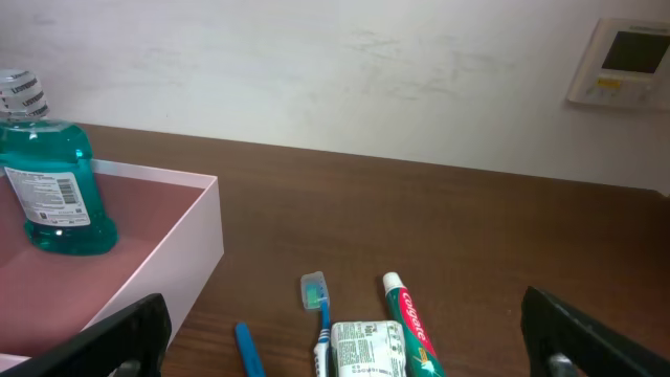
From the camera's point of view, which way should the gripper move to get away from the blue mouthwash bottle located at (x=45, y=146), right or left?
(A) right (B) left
A
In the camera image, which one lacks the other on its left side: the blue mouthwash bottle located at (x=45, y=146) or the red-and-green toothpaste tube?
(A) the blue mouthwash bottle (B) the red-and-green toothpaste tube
A
